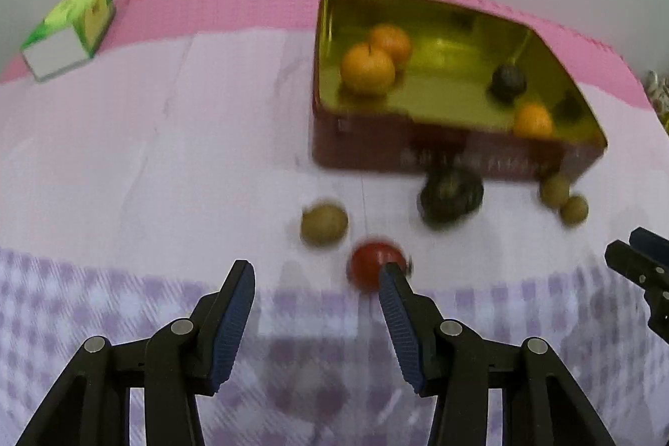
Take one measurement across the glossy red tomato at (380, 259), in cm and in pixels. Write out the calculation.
Real size: about 2.9 cm
Edges: (349, 279), (398, 249)
Size in the image = sqrt((398 - 349)^2 + (279 - 249)^2) = 57 px
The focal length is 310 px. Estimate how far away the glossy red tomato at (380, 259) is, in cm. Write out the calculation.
Distance from the camera = focal length * real size / size in the image = 310 * 2.9 / 57 = 15.8 cm
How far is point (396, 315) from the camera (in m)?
0.092
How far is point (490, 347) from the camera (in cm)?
6.7
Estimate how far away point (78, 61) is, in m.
0.268
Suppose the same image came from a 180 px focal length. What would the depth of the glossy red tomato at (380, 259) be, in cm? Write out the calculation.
Distance from the camera = focal length * real size / size in the image = 180 * 2.9 / 57 = 9.2 cm
